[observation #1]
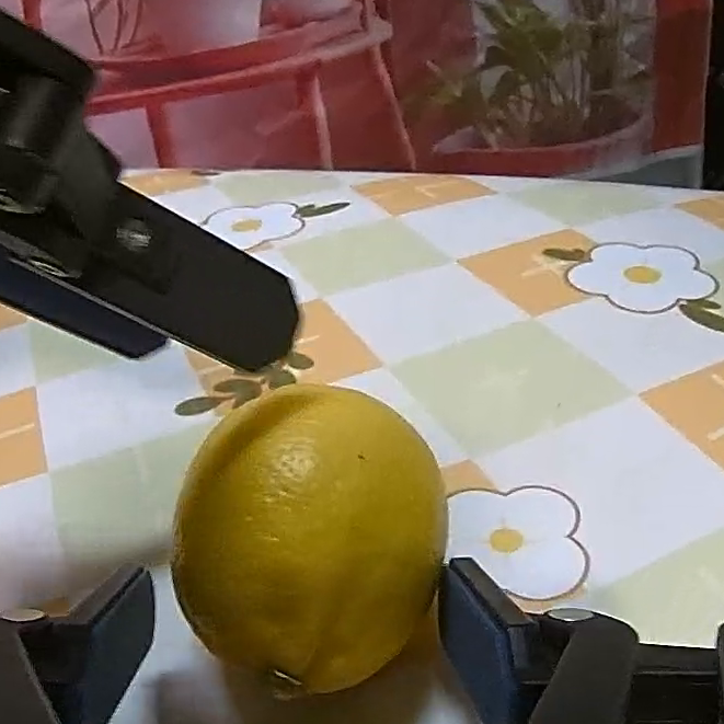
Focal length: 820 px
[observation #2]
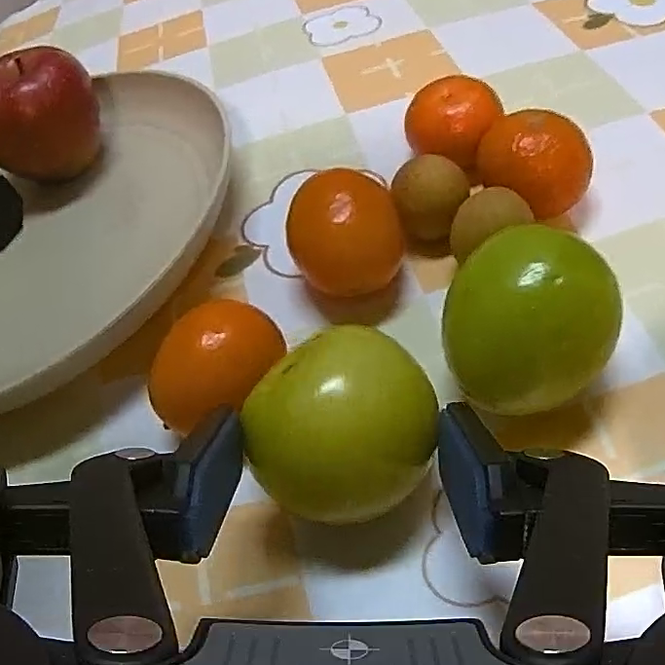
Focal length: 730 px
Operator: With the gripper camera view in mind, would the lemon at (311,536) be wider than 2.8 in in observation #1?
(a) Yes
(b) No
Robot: b
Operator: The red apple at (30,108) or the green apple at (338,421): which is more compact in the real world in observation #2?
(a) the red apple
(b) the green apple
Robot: b
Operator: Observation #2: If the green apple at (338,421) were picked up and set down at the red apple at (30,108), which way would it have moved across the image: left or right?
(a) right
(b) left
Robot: b
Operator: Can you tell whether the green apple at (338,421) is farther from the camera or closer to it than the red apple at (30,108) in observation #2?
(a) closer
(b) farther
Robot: a
